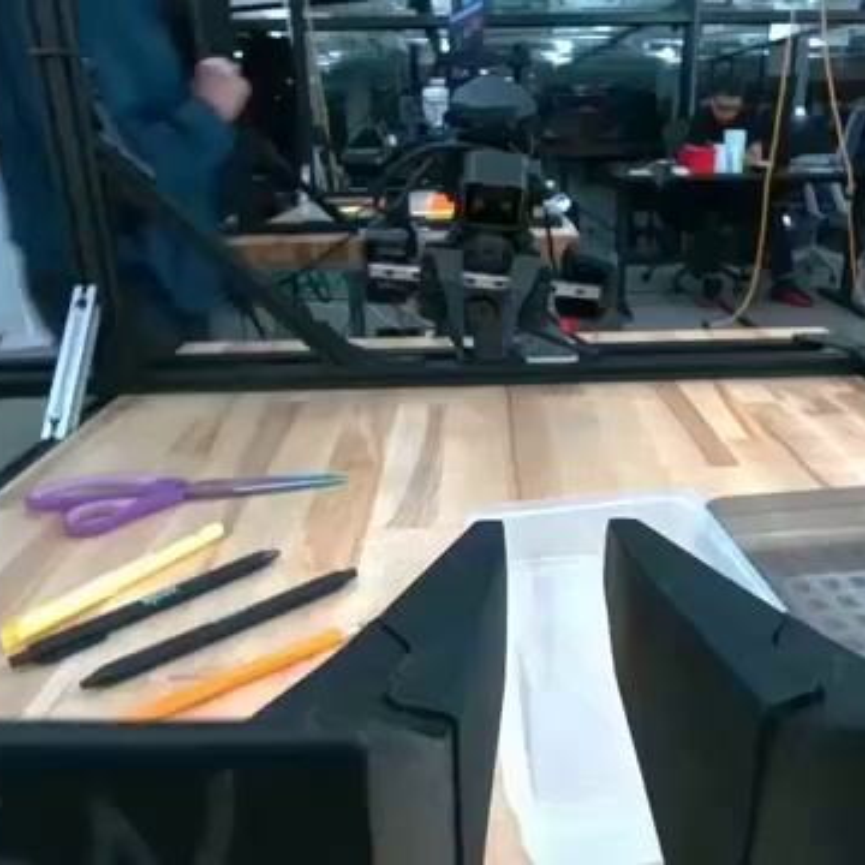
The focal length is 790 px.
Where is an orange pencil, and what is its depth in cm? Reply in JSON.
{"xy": [270, 664], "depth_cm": 37.1}
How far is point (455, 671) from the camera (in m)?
0.065
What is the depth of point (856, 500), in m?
0.474
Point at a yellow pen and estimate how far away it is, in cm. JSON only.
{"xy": [46, 616], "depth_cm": 40.4}
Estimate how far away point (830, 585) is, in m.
0.418
